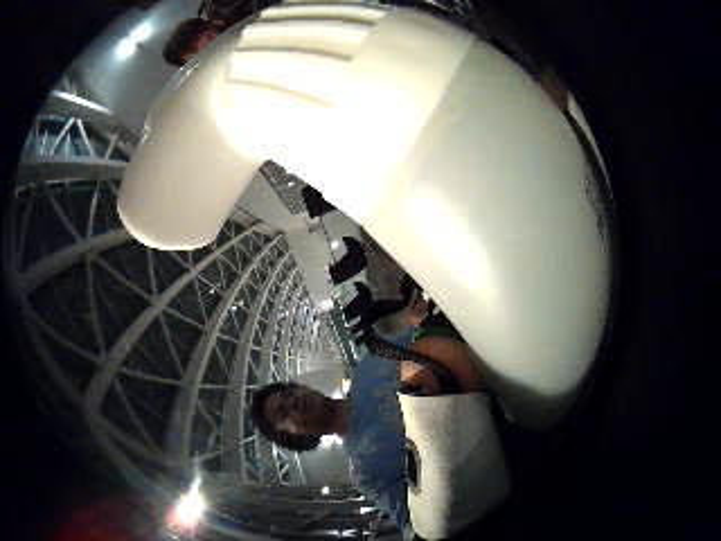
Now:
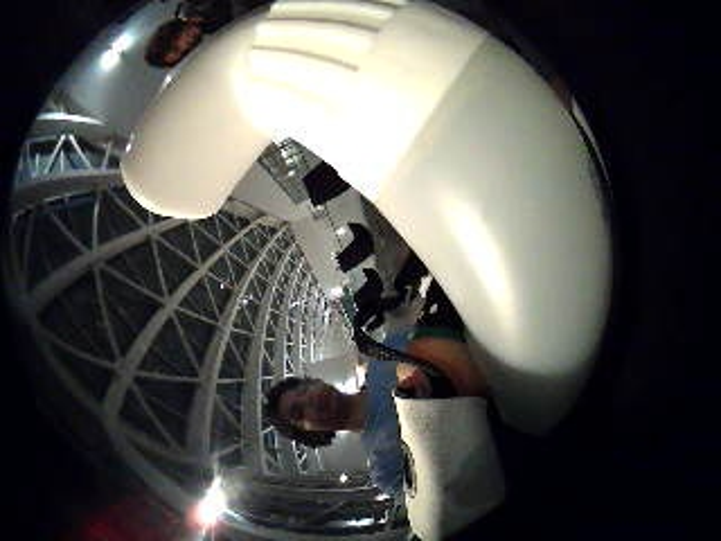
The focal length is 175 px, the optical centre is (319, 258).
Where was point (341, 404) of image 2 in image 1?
[326, 409]
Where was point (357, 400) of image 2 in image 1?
[343, 405]
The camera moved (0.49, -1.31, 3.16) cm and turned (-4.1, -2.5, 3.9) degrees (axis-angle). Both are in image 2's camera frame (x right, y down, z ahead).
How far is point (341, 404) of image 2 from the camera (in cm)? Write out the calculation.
Same point in image 1: (326, 409)
Lens distortion: too large to triangulate
Depth ~ 39.4 cm
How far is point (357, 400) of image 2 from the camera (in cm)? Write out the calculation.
Same point in image 1: (343, 405)
Lens distortion: too large to triangulate
Depth ~ 40.4 cm
